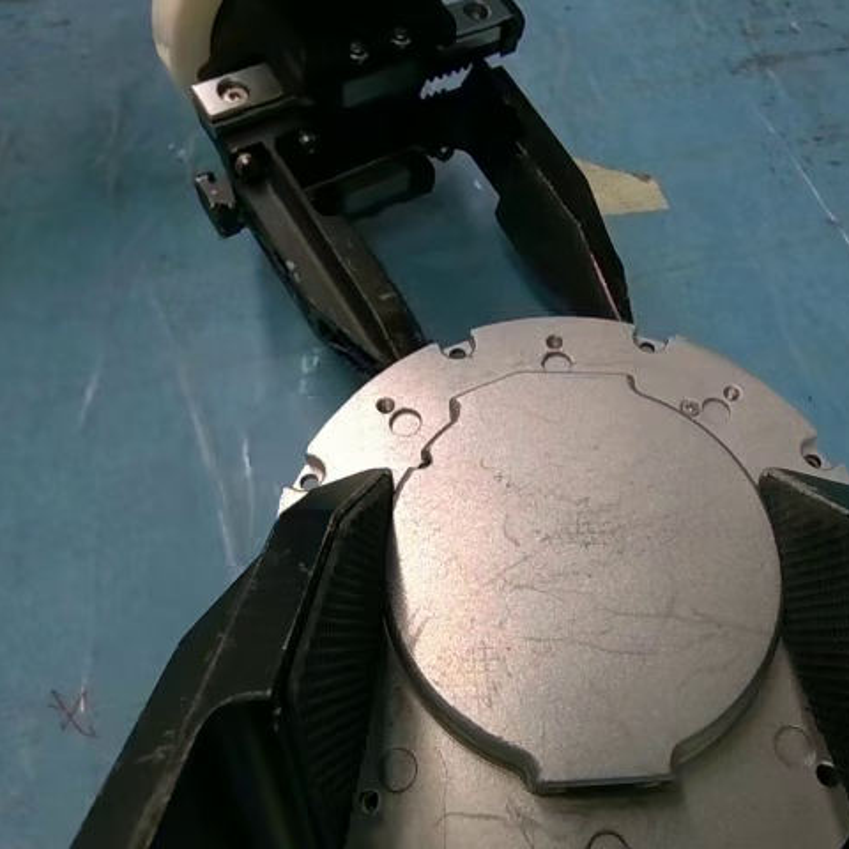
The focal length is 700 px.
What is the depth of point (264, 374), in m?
0.180
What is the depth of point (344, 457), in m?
0.107
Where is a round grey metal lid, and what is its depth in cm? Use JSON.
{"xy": [586, 575], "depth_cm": 9.1}
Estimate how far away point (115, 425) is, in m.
0.173
